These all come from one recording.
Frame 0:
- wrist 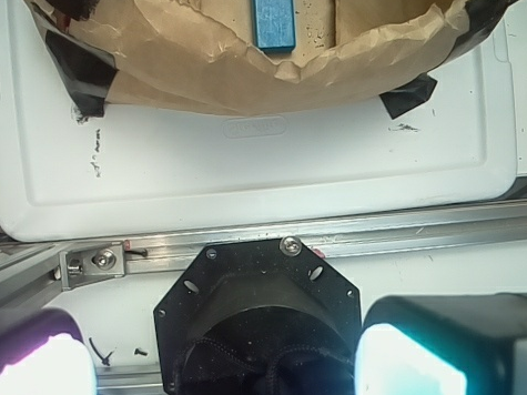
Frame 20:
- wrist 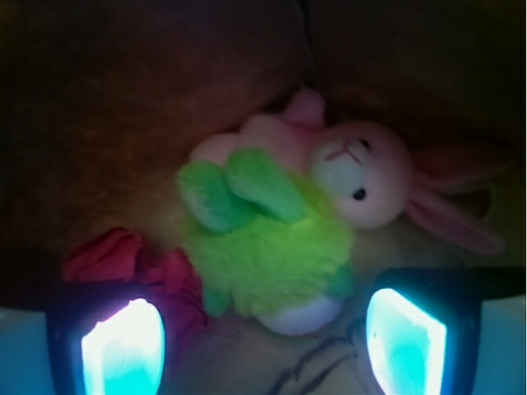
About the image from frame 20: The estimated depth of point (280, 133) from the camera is 8.7 cm.
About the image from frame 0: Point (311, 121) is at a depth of 29.6 cm.
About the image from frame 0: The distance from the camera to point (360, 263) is 30.1 cm.
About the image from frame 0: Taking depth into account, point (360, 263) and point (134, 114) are 21.4 cm apart.
